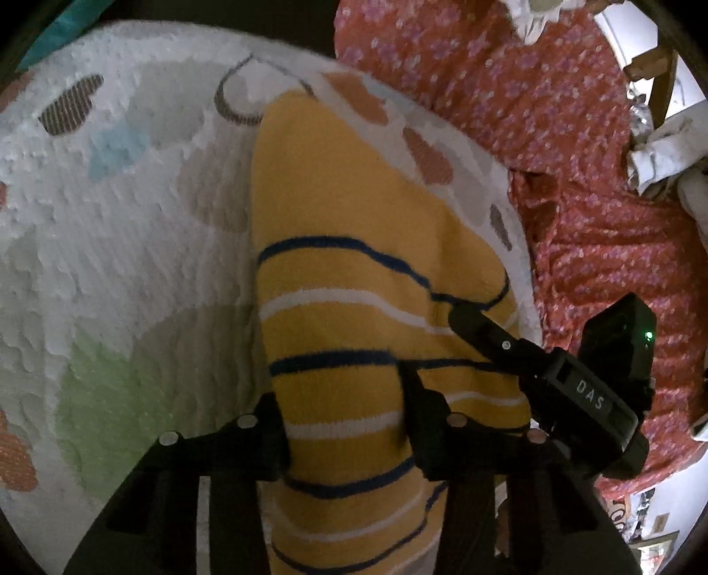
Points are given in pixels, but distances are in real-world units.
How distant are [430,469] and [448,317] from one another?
10.8cm

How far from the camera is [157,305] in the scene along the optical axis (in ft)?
0.394

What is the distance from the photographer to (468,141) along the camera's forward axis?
39.7cm

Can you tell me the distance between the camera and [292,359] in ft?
0.315

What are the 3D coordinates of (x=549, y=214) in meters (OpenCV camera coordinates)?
(0.388, -0.162, 0.414)

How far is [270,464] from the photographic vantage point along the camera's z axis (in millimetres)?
64

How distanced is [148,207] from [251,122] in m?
0.111

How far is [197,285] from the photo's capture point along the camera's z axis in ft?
0.441

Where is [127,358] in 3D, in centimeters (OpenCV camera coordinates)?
(-11.7, 3.2, 10.4)

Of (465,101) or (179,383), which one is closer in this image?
(179,383)

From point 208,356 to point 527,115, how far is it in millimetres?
561

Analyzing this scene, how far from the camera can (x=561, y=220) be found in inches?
16.42

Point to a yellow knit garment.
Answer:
[354, 247]

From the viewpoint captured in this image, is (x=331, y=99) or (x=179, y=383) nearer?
(x=179, y=383)

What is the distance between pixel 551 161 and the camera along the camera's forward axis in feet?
1.333

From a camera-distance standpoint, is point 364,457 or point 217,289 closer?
point 364,457

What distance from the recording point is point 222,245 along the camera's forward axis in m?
0.147

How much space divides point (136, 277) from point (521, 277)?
1.606 ft
